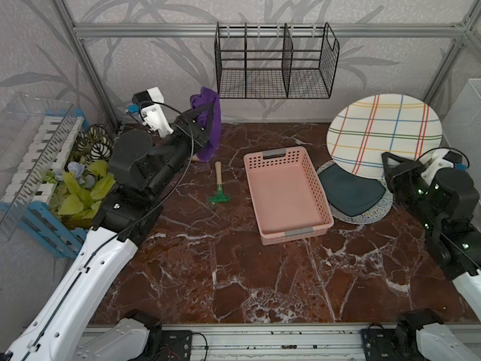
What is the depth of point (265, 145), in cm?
116.0
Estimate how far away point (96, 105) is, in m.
1.141
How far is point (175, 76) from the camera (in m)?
1.114
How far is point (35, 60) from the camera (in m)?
0.832
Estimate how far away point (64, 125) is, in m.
0.744
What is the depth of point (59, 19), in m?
0.908
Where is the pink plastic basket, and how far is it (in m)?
(287, 191), 1.022 m
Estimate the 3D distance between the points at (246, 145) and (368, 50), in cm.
52.6
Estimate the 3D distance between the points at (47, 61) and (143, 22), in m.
0.289
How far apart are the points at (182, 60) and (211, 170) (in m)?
0.383
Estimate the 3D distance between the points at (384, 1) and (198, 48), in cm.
58.1
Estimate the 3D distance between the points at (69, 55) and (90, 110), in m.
0.203
